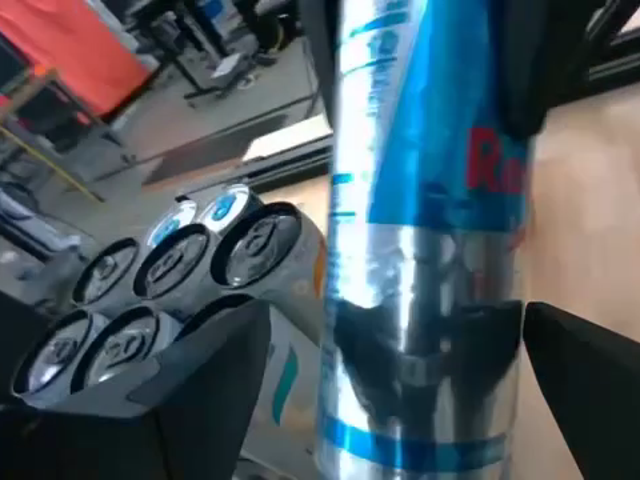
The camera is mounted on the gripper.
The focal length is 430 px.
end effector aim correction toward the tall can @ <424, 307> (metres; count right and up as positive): 0.004, 0.011
